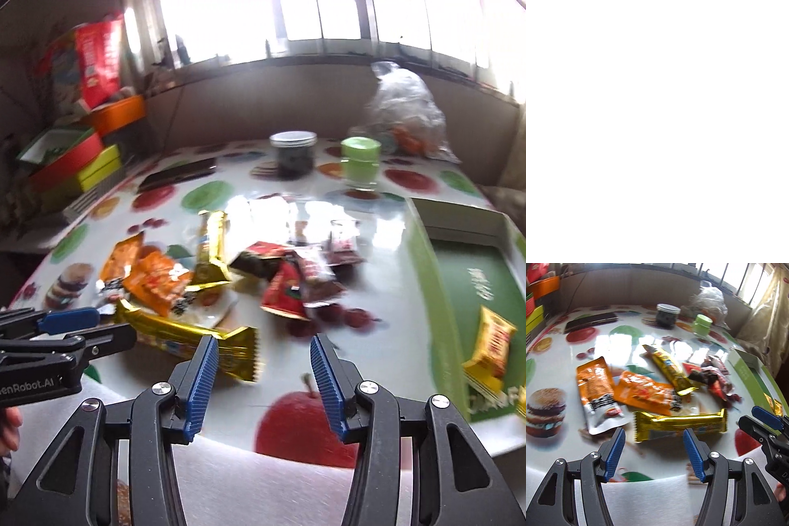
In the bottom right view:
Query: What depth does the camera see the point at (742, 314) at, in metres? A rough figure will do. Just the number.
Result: 0.54
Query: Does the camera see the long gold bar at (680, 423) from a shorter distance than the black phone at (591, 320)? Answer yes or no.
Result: Yes.
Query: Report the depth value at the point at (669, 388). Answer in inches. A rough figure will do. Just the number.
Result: 7
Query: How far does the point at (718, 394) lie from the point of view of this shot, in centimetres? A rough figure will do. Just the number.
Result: 18
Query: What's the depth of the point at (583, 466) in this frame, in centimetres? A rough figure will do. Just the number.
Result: 6
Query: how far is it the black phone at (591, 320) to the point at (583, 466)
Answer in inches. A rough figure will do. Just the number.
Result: 15
